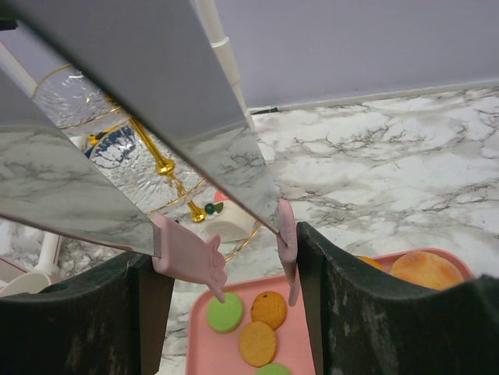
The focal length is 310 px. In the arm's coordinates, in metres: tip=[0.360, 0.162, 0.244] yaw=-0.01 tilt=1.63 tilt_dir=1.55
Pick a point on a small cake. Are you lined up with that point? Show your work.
Small cake: at (224, 316)
Going straight down, the gripper lands at: (307, 357)
Error right in the picture ≈ -0.089 m
Error up in the picture ≈ 0.046 m
Picture right, in the arm's axes = (cos(yaw), sin(yaw)) = (cos(-0.01), sin(-0.01)) = (1.000, -0.010)
Picture up, in the arm's axes = (-sin(yaw), cos(yaw)) = (0.010, 1.000)
Move = error right · picture right + error up · picture up = -0.089 · (1.000, -0.010) + 0.046 · (0.010, 1.000) = (-0.089, 0.047) m
Goal = tip + move = (0.360, 0.162) + (-0.089, 0.047) = (0.271, 0.209) m
Length of the move = √((-0.089)² + 0.047²) = 0.101 m
Lined up (within 0.02 m)? 0.101 ≥ 0.02, so no
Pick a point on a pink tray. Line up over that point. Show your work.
Pink tray: at (214, 355)
Going straight down, the gripper lands at: (307, 357)
Error right in the picture ≈ -0.101 m
Error up in the picture ≈ 0.009 m
Picture right, in the arm's axes = (cos(yaw), sin(yaw)) = (cos(-0.01), sin(-0.01)) = (1.000, -0.010)
Picture up, in the arm's axes = (-sin(yaw), cos(yaw)) = (0.010, 1.000)
Move = error right · picture right + error up · picture up = -0.101 · (1.000, -0.010) + 0.009 · (0.010, 1.000) = (-0.101, 0.010) m
Goal = tip + move = (0.360, 0.162) + (-0.101, 0.010) = (0.259, 0.172) m
Length of the move = √((-0.101)² + 0.010²) = 0.101 m
Lined up to begin with (within 0.02 m)? 0.101 ≥ 0.02, so no
